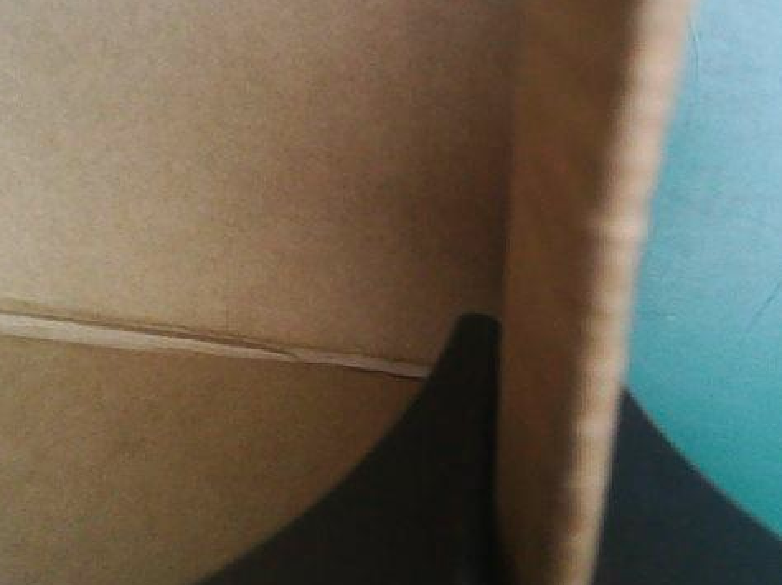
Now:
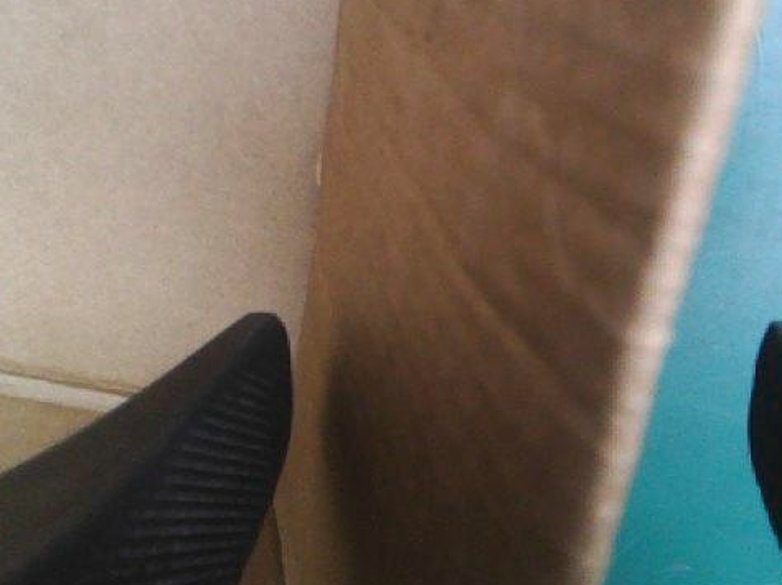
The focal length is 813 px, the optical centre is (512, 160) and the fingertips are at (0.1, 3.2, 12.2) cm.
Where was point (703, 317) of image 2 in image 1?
[658, 289]
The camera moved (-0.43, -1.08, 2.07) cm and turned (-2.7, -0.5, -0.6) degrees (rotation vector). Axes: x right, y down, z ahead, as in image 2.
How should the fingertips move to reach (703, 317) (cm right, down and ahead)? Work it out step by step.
In image 1: (658, 289)
Lens distortion: small
With the camera's turn undone = (658, 289) rotated by (2.7, 0.5, 0.6) degrees = (663, 252)
Parallax in y = 252 - 317 = -65 px
Pixels from centre = 252 - 160 = 92 px
Depth = (focal length · move down - pixels from centre · move ahead) / parallax = (813 · (-1.08) - 92 · 2.07) / (-65) = (-878.04 - 190.44) / (-65) = -1068.48 / (-65) = 16.4 cm
Right of the camera = (x - centre x) · depth / focal length = (703 - 512) · 16.4 / 813 = 3.9 cm
Down from the camera = (y - centre y) · depth / focal length = (317 - 160) · 16.4 / 813 = 3.2 cm
From the fingertips = (right, down, depth) - fingertips = (3.9, 3.2, 16.4) - (0.1, 3.2, 12.2) = (3.8, 0.0, 4.2) cm
Between the fingers? no
